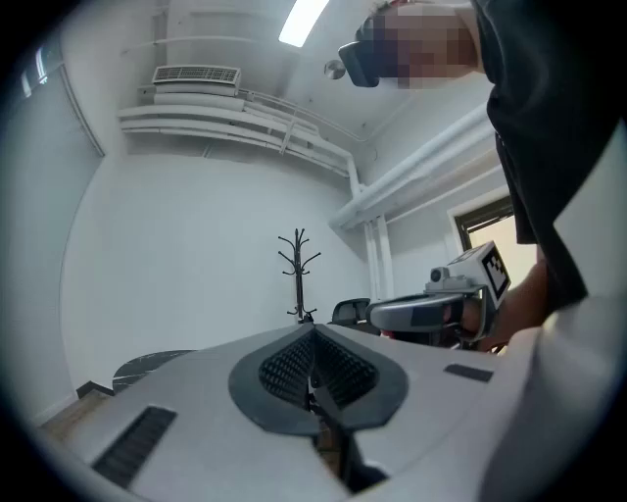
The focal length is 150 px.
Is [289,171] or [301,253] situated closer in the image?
[301,253]

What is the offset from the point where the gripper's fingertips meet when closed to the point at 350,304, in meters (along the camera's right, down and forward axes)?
(0.270, 0.349, 0.958)

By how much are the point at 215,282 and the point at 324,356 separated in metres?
1.404

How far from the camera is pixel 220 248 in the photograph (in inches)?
49.16

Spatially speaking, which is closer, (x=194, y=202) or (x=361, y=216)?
(x=194, y=202)

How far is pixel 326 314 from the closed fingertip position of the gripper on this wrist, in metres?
1.619

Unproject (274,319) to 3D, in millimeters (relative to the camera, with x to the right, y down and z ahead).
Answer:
(-373, 652, 1326)

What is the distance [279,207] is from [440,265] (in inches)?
69.32

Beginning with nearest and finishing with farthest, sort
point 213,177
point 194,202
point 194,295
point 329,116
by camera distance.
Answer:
point 194,295
point 194,202
point 213,177
point 329,116

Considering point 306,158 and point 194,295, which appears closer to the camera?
point 194,295

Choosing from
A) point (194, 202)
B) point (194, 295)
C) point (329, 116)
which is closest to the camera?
point (194, 295)

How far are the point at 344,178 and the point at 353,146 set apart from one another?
0.550 meters

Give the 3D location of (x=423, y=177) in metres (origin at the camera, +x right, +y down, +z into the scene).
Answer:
(0.882, -0.591, 0.952)

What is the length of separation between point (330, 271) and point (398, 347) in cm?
169.7

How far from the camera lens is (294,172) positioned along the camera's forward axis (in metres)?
1.847

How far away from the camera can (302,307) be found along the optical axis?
1224 millimetres

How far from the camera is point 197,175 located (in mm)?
1260

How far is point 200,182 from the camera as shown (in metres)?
1.266

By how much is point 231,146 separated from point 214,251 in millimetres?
1378

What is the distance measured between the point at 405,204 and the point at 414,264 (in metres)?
0.638

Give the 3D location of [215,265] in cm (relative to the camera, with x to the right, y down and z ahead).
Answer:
(-89.2, 12.5, 119.2)

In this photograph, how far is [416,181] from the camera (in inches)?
39.48

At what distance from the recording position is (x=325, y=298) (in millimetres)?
1624

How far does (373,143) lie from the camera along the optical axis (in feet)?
5.405

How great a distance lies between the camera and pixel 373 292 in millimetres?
1543

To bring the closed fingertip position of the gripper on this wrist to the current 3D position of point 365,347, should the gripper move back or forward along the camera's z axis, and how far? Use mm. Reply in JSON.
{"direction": "back", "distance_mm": 44}

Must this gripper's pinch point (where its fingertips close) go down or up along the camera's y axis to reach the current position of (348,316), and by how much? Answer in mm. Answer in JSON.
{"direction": "down", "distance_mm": 436}
